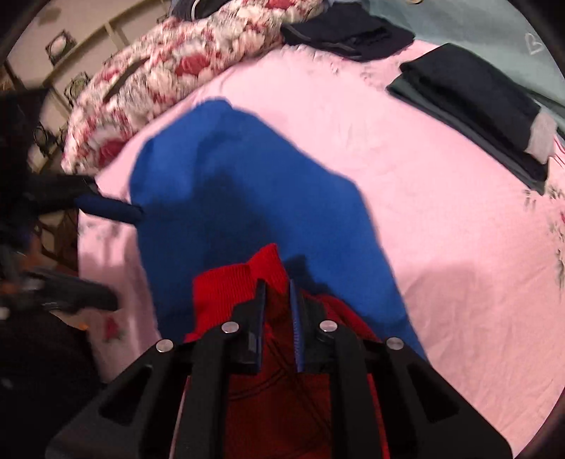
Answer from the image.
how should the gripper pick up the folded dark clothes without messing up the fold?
Pinch all the layers together and lift slowly.
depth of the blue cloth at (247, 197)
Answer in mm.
171
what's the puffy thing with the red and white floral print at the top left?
It looks like a bunched-up floral blanket or comforter.
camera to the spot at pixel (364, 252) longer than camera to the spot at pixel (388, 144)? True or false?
false
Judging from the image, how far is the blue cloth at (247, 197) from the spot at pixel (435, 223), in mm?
160
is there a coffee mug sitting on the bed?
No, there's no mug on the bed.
